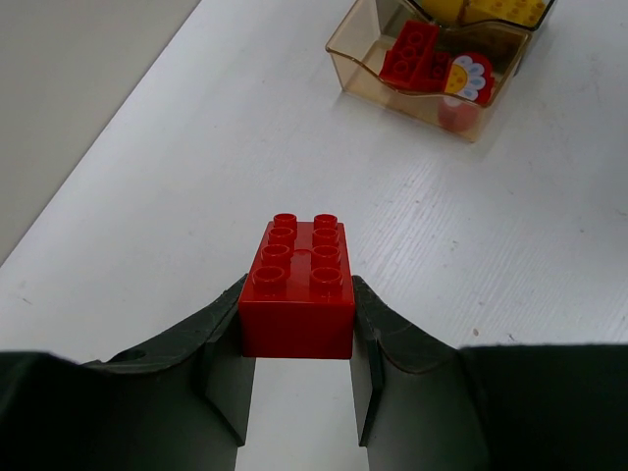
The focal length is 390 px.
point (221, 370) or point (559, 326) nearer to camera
Point (221, 370).
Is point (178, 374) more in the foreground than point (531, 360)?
Nope.
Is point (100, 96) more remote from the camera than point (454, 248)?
Yep.
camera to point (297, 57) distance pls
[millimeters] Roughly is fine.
Roughly 436 mm.
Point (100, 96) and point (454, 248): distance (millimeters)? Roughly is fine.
Roughly 433 mm.
